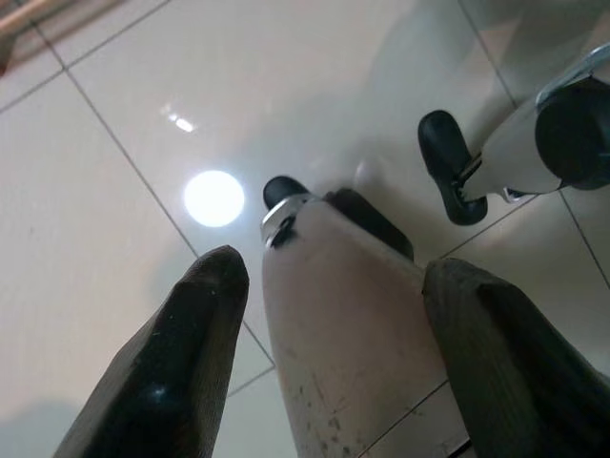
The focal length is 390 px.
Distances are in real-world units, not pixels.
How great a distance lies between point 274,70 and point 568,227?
0.568 metres

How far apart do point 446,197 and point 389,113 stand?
16.9cm

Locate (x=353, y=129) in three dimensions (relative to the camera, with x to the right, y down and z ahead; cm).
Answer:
(7.4, -16.2, 63.0)

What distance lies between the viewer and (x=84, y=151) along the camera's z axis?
0.614 meters

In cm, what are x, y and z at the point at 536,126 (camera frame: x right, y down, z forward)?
(20.1, -9.0, 33.7)

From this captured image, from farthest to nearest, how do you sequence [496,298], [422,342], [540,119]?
[540,119]
[422,342]
[496,298]

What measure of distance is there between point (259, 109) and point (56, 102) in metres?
0.318

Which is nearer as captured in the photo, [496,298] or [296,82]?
[496,298]

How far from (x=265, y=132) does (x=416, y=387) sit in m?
0.572

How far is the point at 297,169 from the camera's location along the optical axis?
63.5 centimetres

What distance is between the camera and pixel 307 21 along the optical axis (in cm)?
60.1

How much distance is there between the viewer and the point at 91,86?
0.604m

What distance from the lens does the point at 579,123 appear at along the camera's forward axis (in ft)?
0.956

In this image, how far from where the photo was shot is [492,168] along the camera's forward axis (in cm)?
47.8

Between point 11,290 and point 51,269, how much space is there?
0.078 meters

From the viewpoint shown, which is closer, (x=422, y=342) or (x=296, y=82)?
(x=422, y=342)

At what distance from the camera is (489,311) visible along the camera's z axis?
71mm

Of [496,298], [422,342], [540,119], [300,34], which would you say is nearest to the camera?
[496,298]

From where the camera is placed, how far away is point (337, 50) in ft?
2.001

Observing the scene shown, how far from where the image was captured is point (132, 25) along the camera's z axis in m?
0.593

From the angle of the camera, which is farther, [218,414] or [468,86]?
[468,86]

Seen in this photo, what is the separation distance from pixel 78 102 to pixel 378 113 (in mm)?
478

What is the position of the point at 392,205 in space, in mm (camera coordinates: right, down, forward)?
(142, -39, 653)
